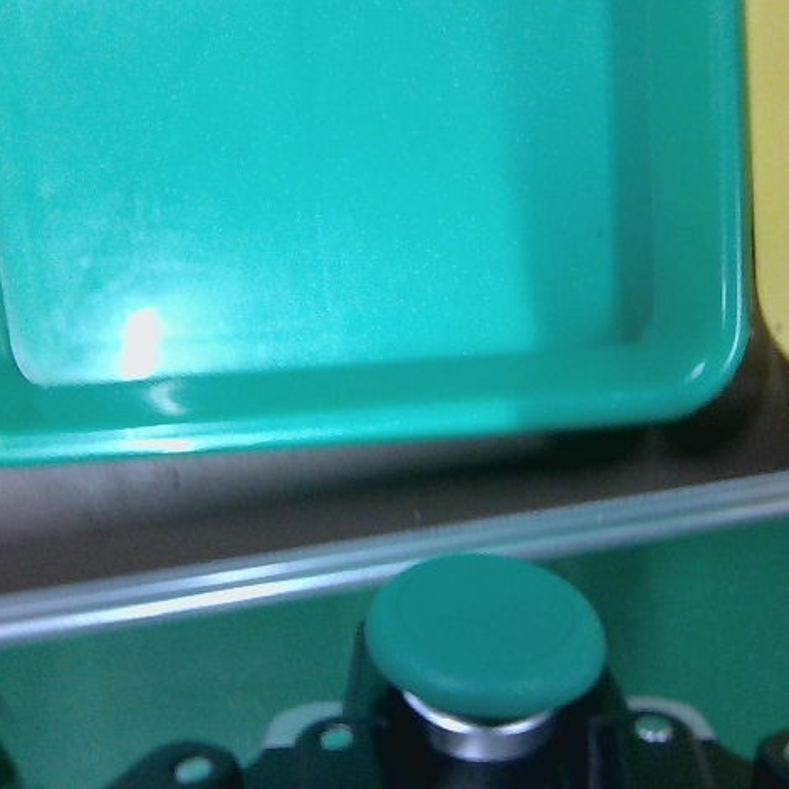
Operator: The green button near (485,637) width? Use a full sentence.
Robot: The estimated width of the green button near (485,637) is 3.9 cm.
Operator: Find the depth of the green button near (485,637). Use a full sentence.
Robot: The range from the camera to the green button near (485,637) is 12.7 cm.
